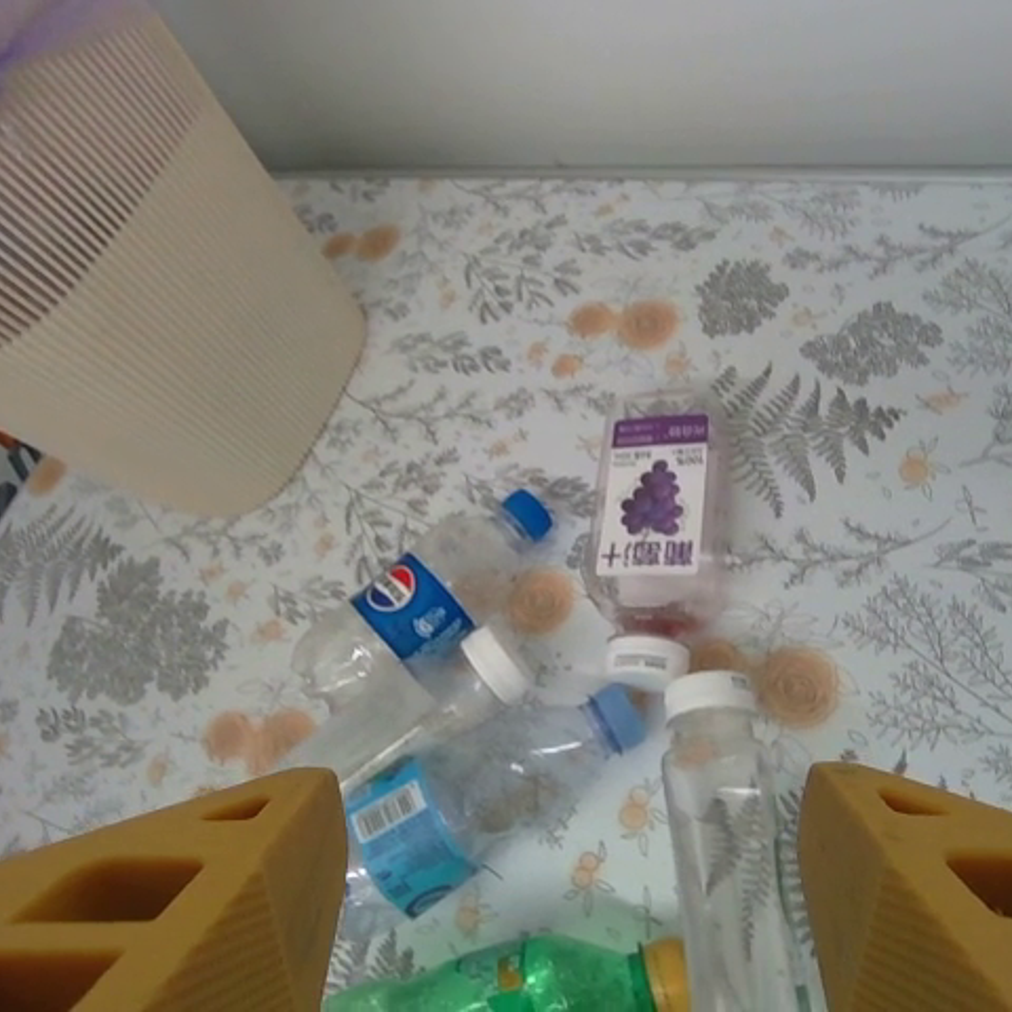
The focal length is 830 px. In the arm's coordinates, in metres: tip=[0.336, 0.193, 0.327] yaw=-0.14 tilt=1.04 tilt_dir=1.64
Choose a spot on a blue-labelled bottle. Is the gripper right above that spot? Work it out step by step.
Blue-labelled bottle: pixel (407, 612)
Where the gripper would land: (820, 948)
Gap right in the picture ≈ -0.177 m
Gap up in the picture ≈ 0.153 m
Picture right, in the arm's axes = (cos(yaw), sin(yaw)) = (cos(-0.14), sin(-0.14)) = (0.990, -0.140)
Picture up, in the arm's axes = (-sin(yaw), cos(yaw)) = (0.140, 0.990)
Move = gap right × picture right + gap up × picture up = -0.177 × (0.990, -0.140) + 0.153 × (0.140, 0.990) = (-0.154, 0.176) m
Goal = tip + move = (0.336, 0.193) + (-0.154, 0.176) = (0.182, 0.369) m
Length of the move = √((-0.154)² + 0.176²) = 0.234 m
Lined up (within 0.02 m)? 0.234 ≥ 0.02, so no
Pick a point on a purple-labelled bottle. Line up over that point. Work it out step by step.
Purple-labelled bottle: pixel (654, 507)
Where the gripper would land: (820, 948)
Gap right in the picture ≈ -0.048 m
Gap up in the picture ≈ 0.198 m
Picture right, in the arm's axes = (cos(yaw), sin(yaw)) = (cos(-0.14), sin(-0.14)) = (0.990, -0.140)
Picture up, in the arm's axes = (-sin(yaw), cos(yaw)) = (0.140, 0.990)
Move = gap right × picture right + gap up × picture up = -0.048 × (0.990, -0.140) + 0.198 × (0.140, 0.990) = (-0.020, 0.203) m
Goal = tip + move = (0.336, 0.193) + (-0.020, 0.203) = (0.316, 0.396) m
Length of the move = √((-0.020)² + 0.203²) = 0.204 m
Lined up to begin with (within 0.02 m)? 0.204 ≥ 0.02, so no
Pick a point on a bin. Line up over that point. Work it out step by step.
Bin: pixel (102, 296)
Where the gripper would land: (820, 948)
Gap right in the picture ≈ -0.297 m
Gap up in the picture ≈ 0.291 m
Picture right, in the arm's axes = (cos(yaw), sin(yaw)) = (cos(-0.14), sin(-0.14)) = (0.990, -0.140)
Picture up, in the arm's axes = (-sin(yaw), cos(yaw)) = (0.140, 0.990)
Move = gap right × picture right + gap up × picture up = -0.297 × (0.990, -0.140) + 0.291 × (0.140, 0.990) = (-0.253, 0.330) m
Goal = tip + move = (0.336, 0.193) + (-0.253, 0.330) = (0.083, 0.523) m
Length of the move = √((-0.253)² + 0.330²) = 0.416 m
Lined up to begin with (within 0.02 m)? 0.416 ≥ 0.02, so no
